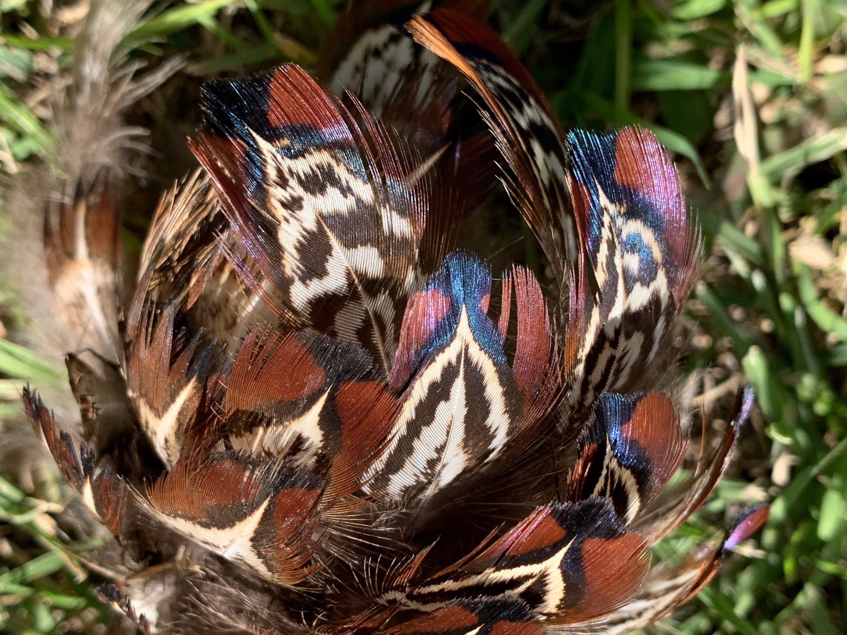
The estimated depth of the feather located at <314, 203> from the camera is 153mm.
